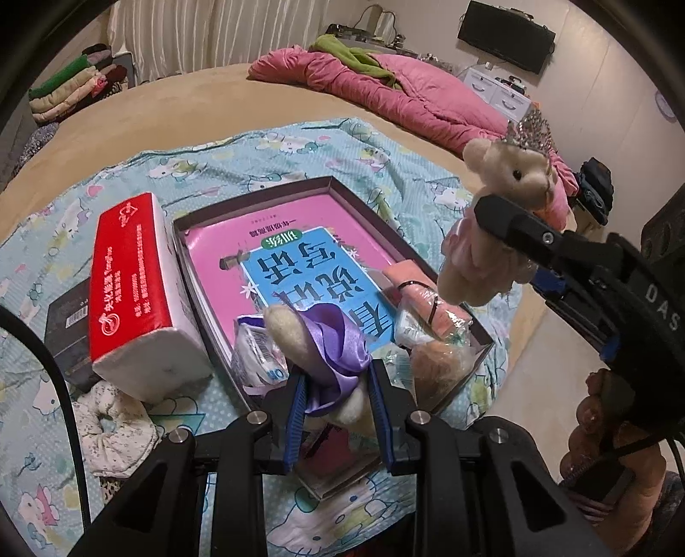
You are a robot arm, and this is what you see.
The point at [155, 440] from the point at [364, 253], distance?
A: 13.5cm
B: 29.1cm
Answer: B: 29.1cm
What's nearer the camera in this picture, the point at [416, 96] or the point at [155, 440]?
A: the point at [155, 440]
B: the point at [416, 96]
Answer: A: the point at [155, 440]
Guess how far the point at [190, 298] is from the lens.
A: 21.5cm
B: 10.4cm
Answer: A: 21.5cm
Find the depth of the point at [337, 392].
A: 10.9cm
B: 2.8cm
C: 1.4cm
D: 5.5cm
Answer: A: 10.9cm
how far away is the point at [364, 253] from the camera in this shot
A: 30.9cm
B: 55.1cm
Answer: A: 30.9cm
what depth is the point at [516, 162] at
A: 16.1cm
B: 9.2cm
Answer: B: 9.2cm
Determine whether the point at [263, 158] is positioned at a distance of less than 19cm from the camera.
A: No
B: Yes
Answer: A: No
